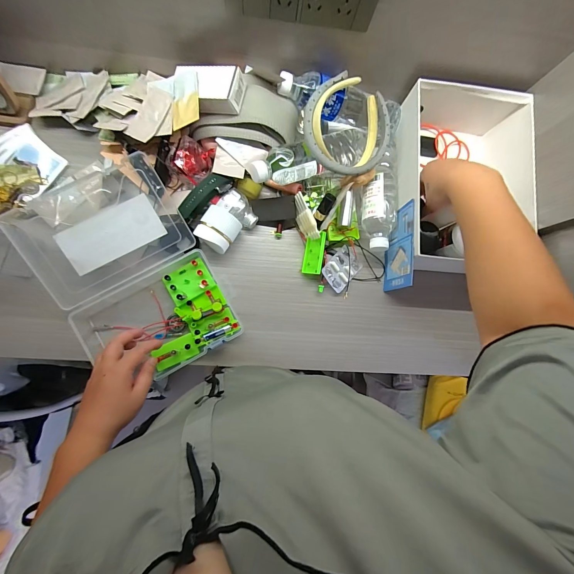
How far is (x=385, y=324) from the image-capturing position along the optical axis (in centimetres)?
55.1

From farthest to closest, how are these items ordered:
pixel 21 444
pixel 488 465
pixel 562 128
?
pixel 21 444 > pixel 562 128 > pixel 488 465

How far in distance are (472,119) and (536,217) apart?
0.264 meters

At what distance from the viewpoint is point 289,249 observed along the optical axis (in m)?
0.553

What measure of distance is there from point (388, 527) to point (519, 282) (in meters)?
0.254

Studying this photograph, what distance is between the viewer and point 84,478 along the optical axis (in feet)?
0.781

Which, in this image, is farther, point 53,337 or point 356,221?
point 53,337

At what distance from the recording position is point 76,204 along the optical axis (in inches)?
20.20

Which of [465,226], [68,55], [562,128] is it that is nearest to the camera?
[465,226]

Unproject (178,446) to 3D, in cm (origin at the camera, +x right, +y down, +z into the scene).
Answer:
(-8.8, 12.9, 24.4)

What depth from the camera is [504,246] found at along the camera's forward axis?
31.5cm

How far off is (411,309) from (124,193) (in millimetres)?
553

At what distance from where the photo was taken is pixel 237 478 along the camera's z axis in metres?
0.217

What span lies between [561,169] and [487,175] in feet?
0.662

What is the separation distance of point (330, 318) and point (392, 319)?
115mm

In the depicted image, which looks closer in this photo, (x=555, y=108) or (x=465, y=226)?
(x=465, y=226)

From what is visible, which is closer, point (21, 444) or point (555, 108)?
point (555, 108)

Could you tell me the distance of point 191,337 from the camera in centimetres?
50.5

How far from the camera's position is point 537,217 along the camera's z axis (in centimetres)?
48.2

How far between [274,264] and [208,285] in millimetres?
123

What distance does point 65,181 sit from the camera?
0.520m

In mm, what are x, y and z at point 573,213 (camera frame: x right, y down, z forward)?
(412, -105, 432)

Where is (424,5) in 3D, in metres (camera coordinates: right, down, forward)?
(0.220, -0.448, 0.479)
